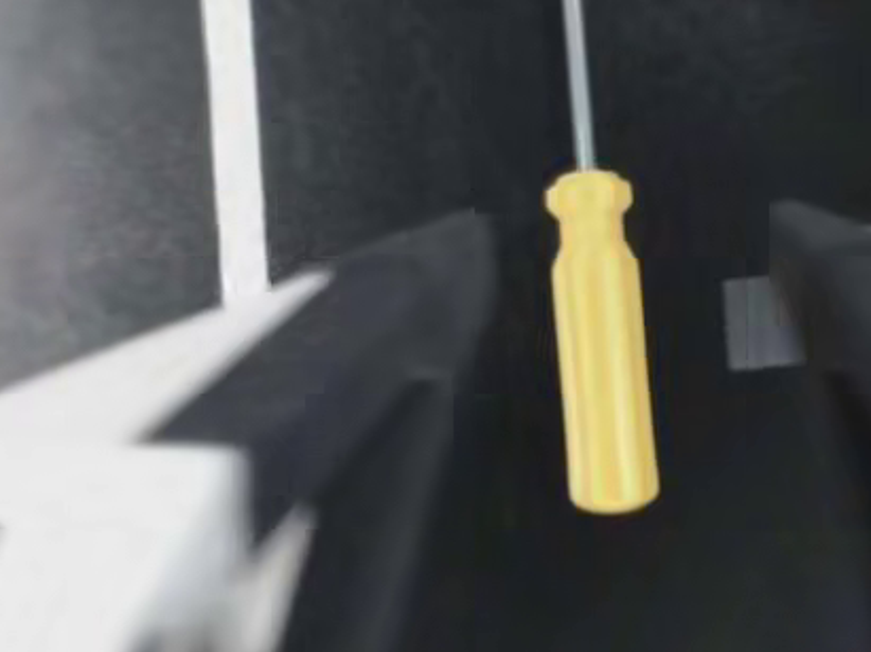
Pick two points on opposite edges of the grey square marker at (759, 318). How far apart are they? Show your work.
Real size: about 2.0 cm
Edges: (755, 276), (764, 368)
Size in the image = sqrt((764 - 755)^2 + (368 - 276)^2) = 92 px
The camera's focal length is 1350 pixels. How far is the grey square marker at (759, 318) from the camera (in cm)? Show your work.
Distance from the camera = focal length * real size / size in the image = 1350 * 2.0 / 92 = 29.3 cm
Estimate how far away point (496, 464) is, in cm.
27.6
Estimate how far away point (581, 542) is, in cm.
27.6
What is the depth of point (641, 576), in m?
0.277
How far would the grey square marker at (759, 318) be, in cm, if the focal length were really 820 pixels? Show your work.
Distance from the camera = focal length * real size / size in the image = 820 * 2.0 / 92 = 17.8 cm
